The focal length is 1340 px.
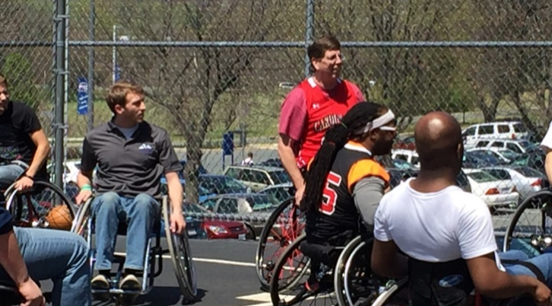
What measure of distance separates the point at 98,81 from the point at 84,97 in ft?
3.01

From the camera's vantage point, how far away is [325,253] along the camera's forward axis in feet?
26.0

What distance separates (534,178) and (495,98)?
3.84 ft

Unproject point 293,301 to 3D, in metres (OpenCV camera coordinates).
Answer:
(0.11, 0.93, 8.44)

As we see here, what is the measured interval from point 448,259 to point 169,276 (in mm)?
5472

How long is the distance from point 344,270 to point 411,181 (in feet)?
6.79

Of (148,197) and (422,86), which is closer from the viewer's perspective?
(148,197)

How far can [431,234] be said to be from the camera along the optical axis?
17.8 feet

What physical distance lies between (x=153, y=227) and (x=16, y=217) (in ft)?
6.92

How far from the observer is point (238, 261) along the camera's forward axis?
11.6m

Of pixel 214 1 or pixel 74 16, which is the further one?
pixel 214 1

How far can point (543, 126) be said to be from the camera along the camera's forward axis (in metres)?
12.1

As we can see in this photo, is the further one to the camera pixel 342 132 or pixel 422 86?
pixel 422 86

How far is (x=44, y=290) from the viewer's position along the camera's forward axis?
9515mm

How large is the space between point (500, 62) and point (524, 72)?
0.50 m

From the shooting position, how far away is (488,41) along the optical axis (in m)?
11.9

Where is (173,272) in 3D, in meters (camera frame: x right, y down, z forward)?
(-0.81, 0.95, 10.72)

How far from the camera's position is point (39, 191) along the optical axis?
11009mm

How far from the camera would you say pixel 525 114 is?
12424mm

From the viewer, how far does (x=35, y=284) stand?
18.7 feet

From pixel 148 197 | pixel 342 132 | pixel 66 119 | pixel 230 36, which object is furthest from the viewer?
pixel 230 36

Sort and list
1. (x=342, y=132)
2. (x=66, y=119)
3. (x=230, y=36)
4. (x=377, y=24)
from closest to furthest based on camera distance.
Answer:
(x=342, y=132)
(x=66, y=119)
(x=377, y=24)
(x=230, y=36)

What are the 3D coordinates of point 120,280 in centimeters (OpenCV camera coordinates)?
(-104, 86, 906)
